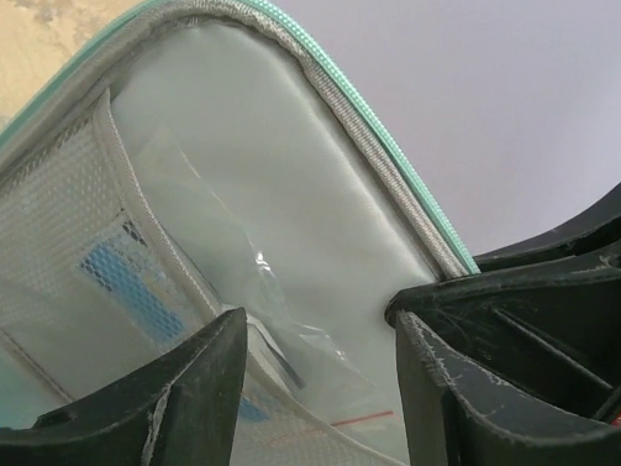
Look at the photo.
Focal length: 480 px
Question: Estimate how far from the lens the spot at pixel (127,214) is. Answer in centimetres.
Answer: 16.9 cm

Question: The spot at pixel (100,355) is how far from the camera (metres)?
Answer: 0.215 m

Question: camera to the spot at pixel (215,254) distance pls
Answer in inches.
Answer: 6.9 in

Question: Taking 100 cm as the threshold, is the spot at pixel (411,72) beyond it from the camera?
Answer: no

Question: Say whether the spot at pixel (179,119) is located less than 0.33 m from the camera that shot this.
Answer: yes

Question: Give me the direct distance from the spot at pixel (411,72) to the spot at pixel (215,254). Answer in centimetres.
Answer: 52.8 cm

